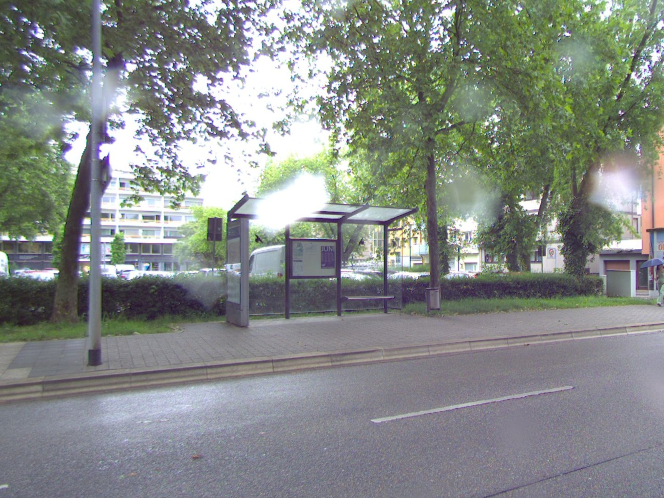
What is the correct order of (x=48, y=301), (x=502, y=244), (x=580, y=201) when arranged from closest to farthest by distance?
1. (x=48, y=301)
2. (x=580, y=201)
3. (x=502, y=244)

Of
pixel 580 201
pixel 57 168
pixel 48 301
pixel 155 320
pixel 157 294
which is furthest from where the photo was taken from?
pixel 57 168

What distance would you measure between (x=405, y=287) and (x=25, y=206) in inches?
2120

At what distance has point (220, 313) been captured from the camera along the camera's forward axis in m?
13.0

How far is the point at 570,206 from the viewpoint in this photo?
20029mm

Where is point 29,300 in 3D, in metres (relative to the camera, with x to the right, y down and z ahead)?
(-7.44, 1.23, 13.02)

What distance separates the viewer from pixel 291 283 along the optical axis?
15268 mm

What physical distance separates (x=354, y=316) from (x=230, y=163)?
223 inches

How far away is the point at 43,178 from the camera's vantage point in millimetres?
50528

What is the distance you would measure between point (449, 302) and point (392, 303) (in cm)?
188

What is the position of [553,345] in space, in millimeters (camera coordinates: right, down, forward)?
(4252, 1781, 9071)

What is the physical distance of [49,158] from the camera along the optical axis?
51.7 metres

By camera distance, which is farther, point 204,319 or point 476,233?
point 476,233

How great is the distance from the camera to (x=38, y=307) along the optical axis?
12.4 m

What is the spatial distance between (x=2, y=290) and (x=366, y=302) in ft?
31.4

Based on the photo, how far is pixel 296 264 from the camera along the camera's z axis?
13.2m

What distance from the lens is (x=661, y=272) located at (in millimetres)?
16848

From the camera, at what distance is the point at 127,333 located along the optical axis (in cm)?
979

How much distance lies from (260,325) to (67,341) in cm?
353

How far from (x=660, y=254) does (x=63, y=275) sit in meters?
22.4

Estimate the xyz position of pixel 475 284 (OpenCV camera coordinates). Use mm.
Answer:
(5449, 1307, 18240)

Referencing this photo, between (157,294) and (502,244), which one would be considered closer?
(157,294)
